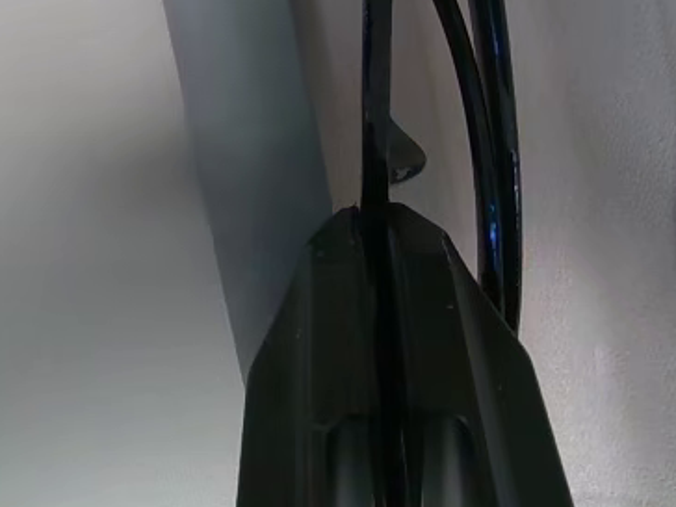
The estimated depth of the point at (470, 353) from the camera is 9.2cm.
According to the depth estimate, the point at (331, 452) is 8.1cm from the camera.
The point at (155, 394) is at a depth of 15.0cm.
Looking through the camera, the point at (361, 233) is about 11.8cm away.
